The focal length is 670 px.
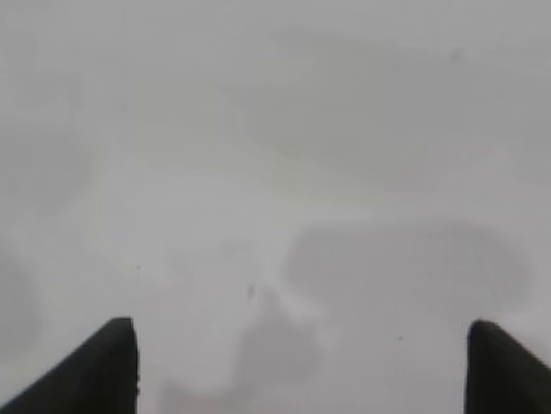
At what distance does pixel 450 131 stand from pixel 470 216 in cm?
3.2

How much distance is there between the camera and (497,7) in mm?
244

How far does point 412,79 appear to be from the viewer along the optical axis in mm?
245

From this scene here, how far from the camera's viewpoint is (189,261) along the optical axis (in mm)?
248

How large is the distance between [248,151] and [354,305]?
7.0cm

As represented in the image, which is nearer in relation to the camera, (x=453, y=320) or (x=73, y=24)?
(x=453, y=320)

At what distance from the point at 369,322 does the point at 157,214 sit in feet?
0.290

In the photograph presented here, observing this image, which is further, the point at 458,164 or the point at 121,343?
the point at 458,164

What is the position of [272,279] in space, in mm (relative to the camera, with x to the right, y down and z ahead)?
(-1, 26, 241)

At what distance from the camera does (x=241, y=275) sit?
0.799 feet

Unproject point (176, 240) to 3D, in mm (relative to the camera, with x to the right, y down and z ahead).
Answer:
(-37, 12, 251)

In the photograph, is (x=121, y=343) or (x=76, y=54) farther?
(x=76, y=54)

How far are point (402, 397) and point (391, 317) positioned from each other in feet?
0.086

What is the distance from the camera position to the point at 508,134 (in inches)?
9.22

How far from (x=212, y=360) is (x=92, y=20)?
0.145m

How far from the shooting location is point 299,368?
233 millimetres

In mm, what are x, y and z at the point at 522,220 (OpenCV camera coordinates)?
(85, 5, 227)

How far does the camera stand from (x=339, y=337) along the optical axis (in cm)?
23.2

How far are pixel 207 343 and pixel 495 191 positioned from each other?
0.376ft

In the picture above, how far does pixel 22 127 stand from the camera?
0.273 m

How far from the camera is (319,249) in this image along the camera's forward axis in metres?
0.240

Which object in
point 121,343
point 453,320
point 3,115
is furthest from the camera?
point 3,115

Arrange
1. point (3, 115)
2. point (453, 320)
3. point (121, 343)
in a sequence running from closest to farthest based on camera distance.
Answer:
point (121, 343), point (453, 320), point (3, 115)
